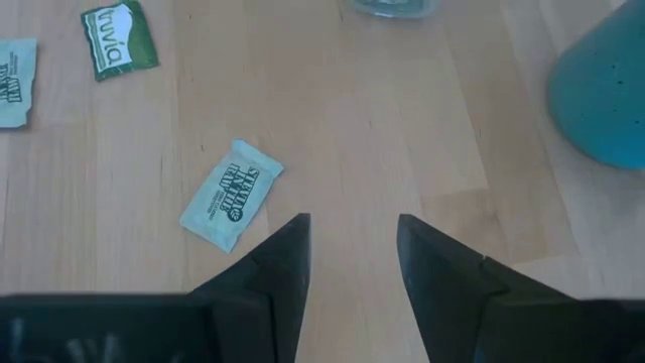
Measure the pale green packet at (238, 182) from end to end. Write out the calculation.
True size: about 5.7 cm
Edge pixels: (203, 237), (259, 152)
Size in pixels = sqrt((259 - 203)^2 + (237 - 152)^2) = 102 px
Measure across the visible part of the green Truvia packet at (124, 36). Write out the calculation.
True size: about 3.6 cm
Edge pixels: (90, 46), (148, 31)
Size in pixels = sqrt((148 - 90)^2 + (46 - 31)^2) = 60 px
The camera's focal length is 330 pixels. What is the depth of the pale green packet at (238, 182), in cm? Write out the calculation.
Depth = focal length * true size / size in pixels = 330 * 5.7 / 102 = 18.4 cm
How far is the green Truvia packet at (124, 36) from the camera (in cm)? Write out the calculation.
Depth = focal length * true size / size in pixels = 330 * 3.6 / 60 = 19.8 cm
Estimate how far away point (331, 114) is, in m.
0.209
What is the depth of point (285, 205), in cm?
19.0
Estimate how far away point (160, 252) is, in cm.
17.7
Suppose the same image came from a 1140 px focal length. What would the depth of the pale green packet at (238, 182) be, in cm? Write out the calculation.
Depth = focal length * true size / size in pixels = 1140 * 5.7 / 102 = 63.7 cm
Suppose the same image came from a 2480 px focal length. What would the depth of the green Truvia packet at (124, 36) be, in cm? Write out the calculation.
Depth = focal length * true size / size in pixels = 2480 * 3.6 / 60 = 148.8 cm
